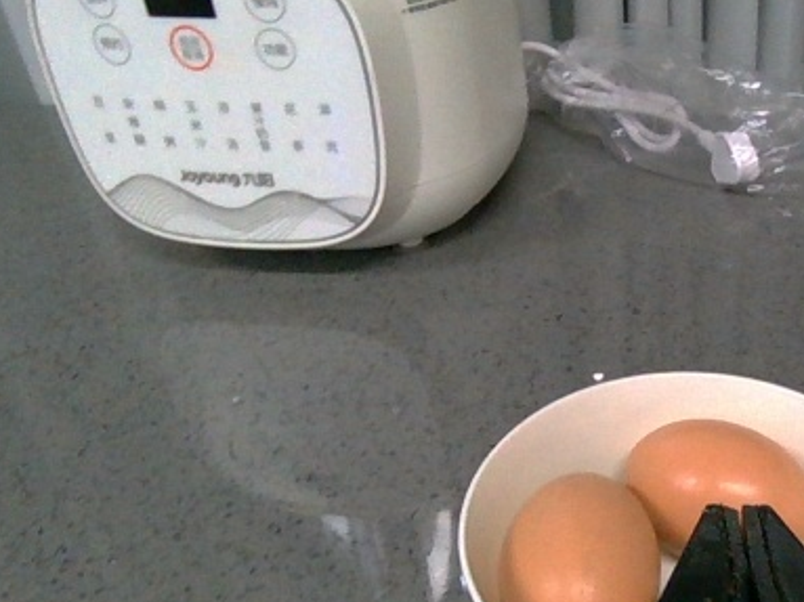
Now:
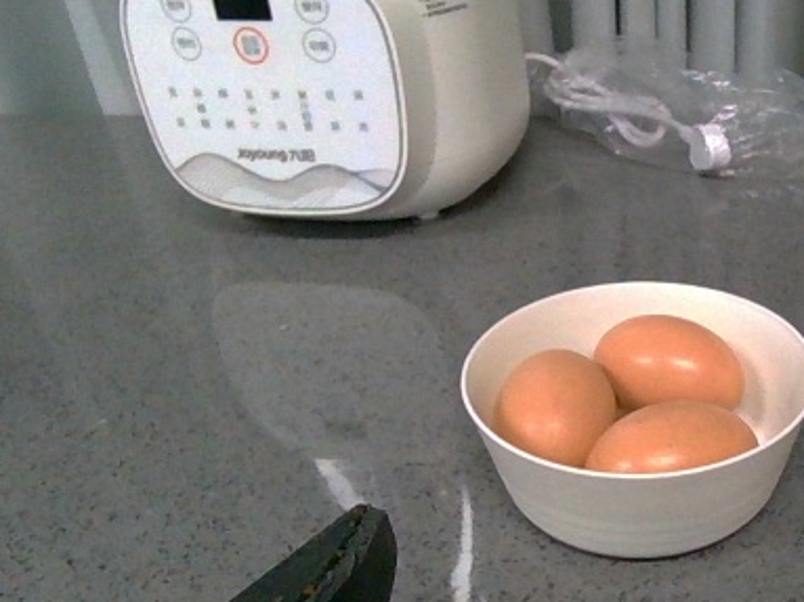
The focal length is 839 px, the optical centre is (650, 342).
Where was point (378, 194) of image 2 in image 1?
[352, 225]
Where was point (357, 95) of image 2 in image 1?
[324, 109]
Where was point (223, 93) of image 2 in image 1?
[160, 104]
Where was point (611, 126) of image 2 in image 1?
[621, 129]
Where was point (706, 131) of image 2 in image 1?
[732, 140]
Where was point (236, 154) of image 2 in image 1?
[178, 176]
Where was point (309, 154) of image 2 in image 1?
[267, 178]
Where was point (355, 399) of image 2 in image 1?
[321, 508]
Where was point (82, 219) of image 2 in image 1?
[5, 241]
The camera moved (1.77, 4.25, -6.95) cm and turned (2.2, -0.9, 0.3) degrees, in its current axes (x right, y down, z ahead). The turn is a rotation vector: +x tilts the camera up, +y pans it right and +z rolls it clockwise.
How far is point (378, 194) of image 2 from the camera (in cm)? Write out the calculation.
Same point in image 1: (352, 225)
Lens distortion: small
Corrected for the turn = (352, 225) rotated by (-2.2, 0.9, -0.3) degrees = (368, 260)
Disparity in y = 260 − 194 = 66 px
Pixels from centre = 260 − 342 = -82 px
Depth = (focal length × move down − pixels from centre × move ahead) / disparity = (839 × 4.25 − (-82) × (-6.95)) / 66 = (3565.75 − 569.9) / 66 = 2995.85 / 66 = 45.4 cm
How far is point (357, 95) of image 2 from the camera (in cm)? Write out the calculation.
Same point in image 1: (324, 109)
Lens distortion: small
Corrected for the turn = (324, 109) rotated by (-2.2, 0.9, -0.3) degrees = (341, 146)
Disparity in y = 146 − 95 = 51 px
Pixels from centre = 146 − 342 = -196 px
Depth = (focal length × move down − pixels from centre × move ahead) / disparity = (839 × 4.25 − (-196) × (-6.95)) / 51 = (3565.75 − 1362.2) / 51 = 2203.55 / 51 = 43.2 cm
